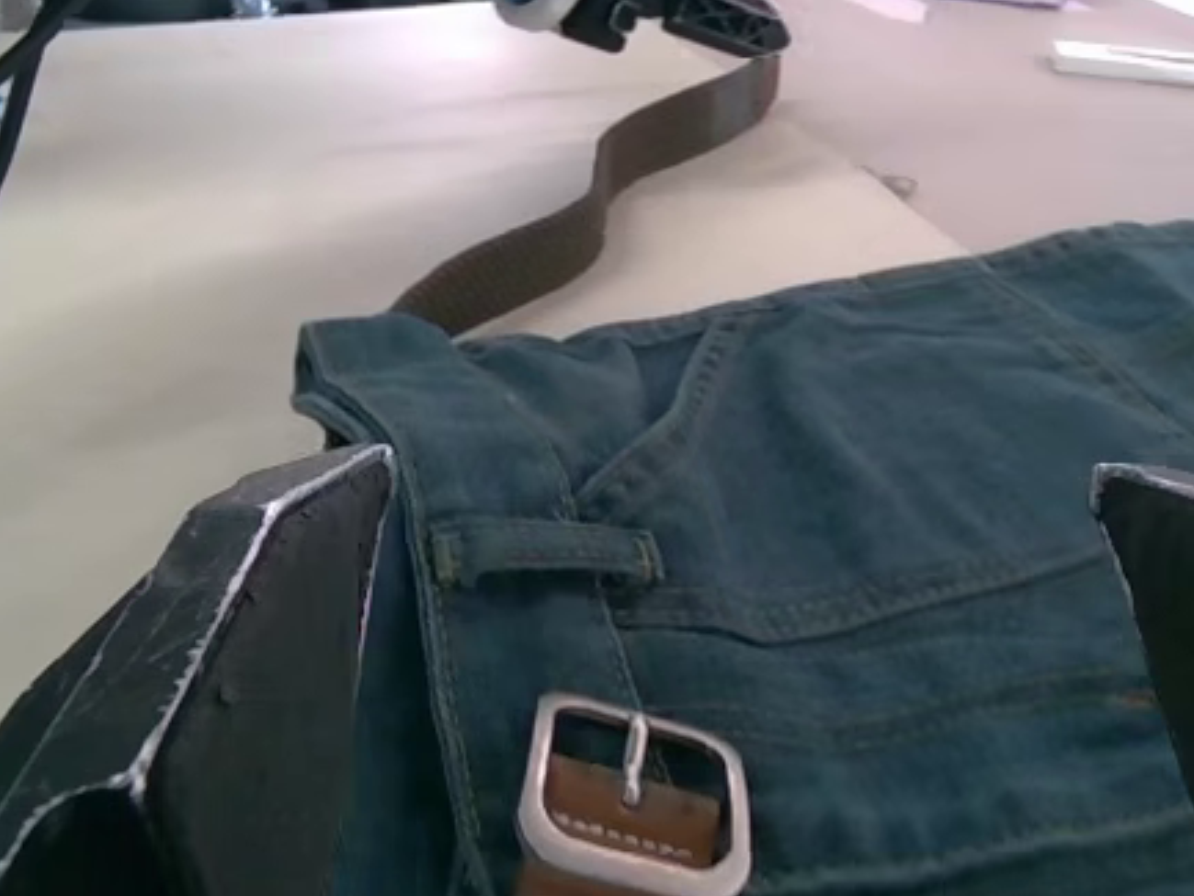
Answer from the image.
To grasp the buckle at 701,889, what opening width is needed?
The physical width of the buckle at 701,889 comes out to 4.0 centimeters.
